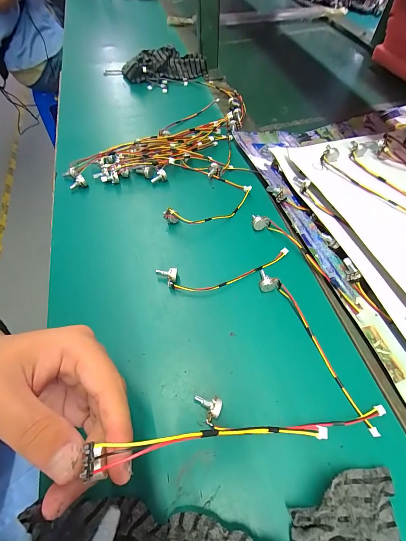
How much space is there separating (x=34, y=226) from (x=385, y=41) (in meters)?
1.896

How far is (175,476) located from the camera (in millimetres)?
204

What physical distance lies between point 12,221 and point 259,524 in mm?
2022

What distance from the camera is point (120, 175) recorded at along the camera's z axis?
1.251ft

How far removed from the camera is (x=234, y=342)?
0.261 meters

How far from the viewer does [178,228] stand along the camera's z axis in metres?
0.337

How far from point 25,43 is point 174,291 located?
1.527m

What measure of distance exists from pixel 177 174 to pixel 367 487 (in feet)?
1.335

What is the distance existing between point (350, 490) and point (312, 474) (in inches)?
1.06

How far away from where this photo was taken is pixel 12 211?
1.626 metres

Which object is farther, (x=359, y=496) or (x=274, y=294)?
(x=274, y=294)

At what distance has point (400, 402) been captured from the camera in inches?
8.90

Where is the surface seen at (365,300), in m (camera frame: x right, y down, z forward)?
(0.178, 0.033, 0.278)

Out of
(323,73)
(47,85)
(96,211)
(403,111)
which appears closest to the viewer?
(96,211)

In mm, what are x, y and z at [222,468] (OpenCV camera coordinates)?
(16, 162, 207)

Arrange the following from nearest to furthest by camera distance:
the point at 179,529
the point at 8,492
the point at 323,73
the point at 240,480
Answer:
1. the point at 179,529
2. the point at 240,480
3. the point at 8,492
4. the point at 323,73

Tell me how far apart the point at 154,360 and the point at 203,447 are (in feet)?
0.281

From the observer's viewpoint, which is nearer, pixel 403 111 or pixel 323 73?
pixel 403 111

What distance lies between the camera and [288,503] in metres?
0.197

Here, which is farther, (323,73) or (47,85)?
(47,85)

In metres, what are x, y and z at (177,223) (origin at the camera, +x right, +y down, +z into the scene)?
(-0.035, -0.063, 0.337)

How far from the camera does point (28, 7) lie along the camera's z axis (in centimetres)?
98.7

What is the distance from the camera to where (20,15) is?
0.996 metres
